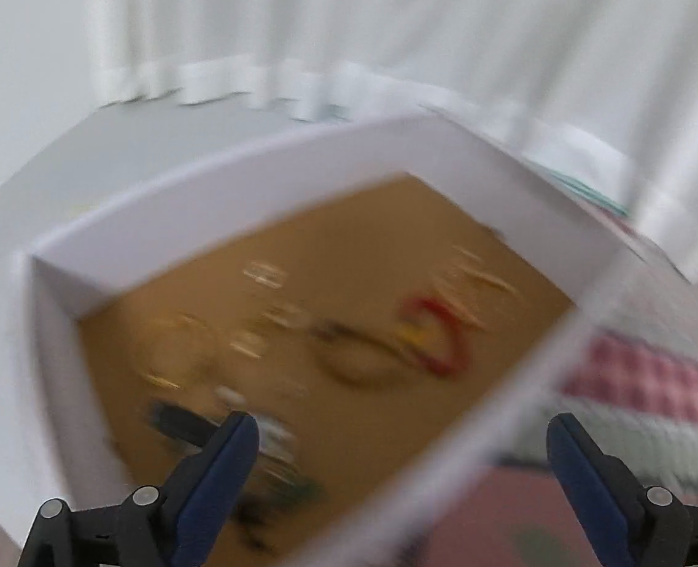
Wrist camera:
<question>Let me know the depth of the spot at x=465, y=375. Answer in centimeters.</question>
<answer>29.7</answer>
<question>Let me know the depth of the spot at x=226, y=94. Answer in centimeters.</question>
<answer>66.6</answer>
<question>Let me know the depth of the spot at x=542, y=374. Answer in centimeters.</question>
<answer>19.1</answer>
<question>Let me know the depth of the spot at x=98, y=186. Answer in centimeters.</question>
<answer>46.1</answer>
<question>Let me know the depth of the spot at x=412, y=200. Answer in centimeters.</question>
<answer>45.1</answer>
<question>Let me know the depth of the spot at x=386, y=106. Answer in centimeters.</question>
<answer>54.2</answer>
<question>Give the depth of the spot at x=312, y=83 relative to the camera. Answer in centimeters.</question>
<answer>55.8</answer>
